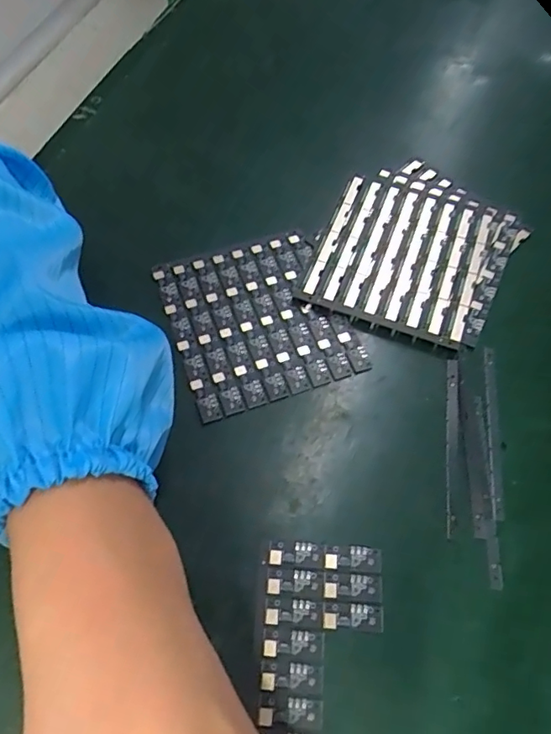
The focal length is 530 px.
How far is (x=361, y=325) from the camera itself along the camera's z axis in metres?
0.30

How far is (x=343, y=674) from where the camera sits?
22.2 cm

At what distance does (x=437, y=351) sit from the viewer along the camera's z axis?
29.5 cm

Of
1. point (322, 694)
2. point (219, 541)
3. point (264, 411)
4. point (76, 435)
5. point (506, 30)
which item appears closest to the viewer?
point (76, 435)

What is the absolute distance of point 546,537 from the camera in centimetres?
25.5

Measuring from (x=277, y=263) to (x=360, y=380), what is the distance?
90mm

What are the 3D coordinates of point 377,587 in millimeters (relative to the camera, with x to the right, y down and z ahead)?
(45, 98, 238)

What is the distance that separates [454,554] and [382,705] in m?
0.07

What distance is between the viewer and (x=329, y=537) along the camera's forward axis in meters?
0.25

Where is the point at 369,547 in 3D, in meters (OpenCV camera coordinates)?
(0.043, 0.083, 0.246)

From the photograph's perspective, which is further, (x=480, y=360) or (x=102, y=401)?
(x=480, y=360)

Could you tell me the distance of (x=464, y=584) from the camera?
24.1 cm

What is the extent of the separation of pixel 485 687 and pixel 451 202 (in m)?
0.27

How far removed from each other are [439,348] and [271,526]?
0.436 feet

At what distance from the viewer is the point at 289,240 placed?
12.92 inches

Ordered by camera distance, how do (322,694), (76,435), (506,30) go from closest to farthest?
(76,435)
(322,694)
(506,30)

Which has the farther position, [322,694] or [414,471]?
[414,471]

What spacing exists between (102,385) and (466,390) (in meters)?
0.19

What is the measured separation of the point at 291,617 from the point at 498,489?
0.12 metres

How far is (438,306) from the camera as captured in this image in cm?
30.2

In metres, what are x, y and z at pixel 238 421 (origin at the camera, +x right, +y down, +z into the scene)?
(-0.019, 0.028, 0.275)

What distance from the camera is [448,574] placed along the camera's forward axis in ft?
0.80

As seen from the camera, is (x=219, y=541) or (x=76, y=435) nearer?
(x=76, y=435)
